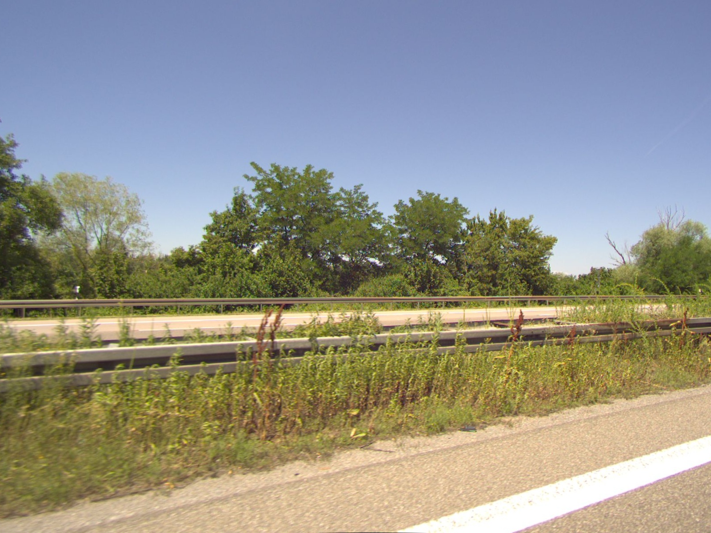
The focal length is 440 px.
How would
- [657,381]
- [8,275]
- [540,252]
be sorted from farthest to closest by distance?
[540,252] > [8,275] > [657,381]

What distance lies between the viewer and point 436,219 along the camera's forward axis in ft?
113

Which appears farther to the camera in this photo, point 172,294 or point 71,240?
point 71,240

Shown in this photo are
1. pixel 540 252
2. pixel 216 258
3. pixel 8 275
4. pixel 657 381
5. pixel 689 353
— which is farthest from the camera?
pixel 540 252

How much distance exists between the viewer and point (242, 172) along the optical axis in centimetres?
3112

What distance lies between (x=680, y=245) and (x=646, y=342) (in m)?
47.0

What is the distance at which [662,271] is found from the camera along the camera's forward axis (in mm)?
44088

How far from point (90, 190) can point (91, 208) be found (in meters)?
0.99

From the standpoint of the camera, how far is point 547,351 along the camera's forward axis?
6424 mm

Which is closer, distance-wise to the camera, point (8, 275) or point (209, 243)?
point (8, 275)

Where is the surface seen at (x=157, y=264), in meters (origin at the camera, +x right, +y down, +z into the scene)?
(-11.61, -0.11, 26.27)

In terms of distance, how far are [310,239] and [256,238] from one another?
366cm

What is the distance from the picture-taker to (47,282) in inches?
831

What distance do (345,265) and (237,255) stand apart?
9.15 m

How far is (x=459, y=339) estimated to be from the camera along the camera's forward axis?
206 inches

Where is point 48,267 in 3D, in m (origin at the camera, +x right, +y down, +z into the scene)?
(-14.56, 0.04, 21.47)

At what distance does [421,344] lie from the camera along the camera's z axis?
17.4 ft

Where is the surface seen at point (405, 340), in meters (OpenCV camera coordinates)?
(0.57, 0.81, 5.00)

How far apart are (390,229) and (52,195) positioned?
2186cm

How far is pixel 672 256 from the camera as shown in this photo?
43.4 metres

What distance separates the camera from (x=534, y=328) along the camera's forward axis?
20.6ft

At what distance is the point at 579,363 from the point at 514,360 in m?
0.89

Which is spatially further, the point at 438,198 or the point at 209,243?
the point at 438,198
